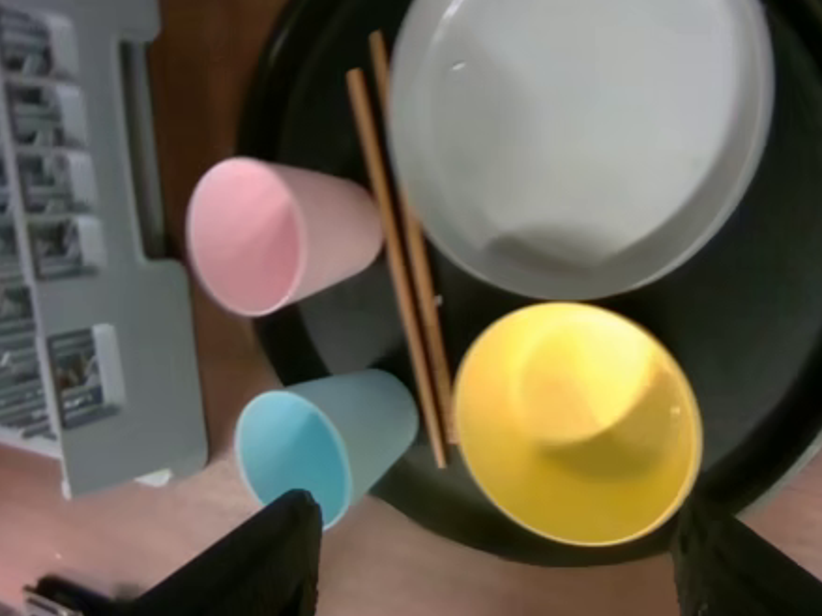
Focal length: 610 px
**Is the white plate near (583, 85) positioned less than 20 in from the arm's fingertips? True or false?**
true

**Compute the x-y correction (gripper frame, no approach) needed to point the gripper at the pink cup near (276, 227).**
left 4.8 in, then down 1.2 in

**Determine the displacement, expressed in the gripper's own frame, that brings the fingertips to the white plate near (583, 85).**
right 1.7 in, then up 1.7 in, then forward 9.7 in

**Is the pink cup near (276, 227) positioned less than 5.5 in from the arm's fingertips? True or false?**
false

